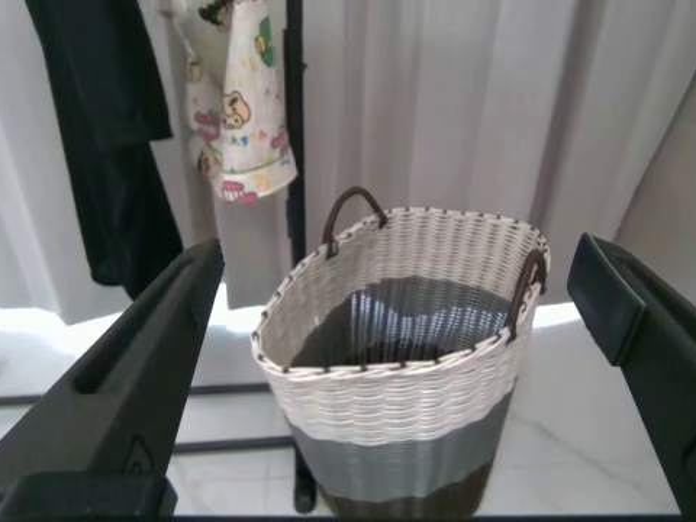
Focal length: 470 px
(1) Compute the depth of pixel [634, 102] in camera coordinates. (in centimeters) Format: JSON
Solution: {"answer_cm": 101.0}
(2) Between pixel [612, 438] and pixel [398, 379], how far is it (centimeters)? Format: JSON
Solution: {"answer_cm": 70.4}
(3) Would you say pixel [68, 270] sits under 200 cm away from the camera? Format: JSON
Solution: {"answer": true}
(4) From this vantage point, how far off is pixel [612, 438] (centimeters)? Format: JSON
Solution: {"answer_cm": 94.3}
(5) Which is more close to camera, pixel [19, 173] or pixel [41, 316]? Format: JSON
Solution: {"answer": "pixel [19, 173]"}
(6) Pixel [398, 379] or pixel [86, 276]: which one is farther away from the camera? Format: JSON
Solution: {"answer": "pixel [86, 276]"}
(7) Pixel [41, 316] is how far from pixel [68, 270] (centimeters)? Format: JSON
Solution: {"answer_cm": 17.3}
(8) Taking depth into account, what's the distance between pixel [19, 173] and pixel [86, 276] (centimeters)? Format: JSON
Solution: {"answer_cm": 25.5}
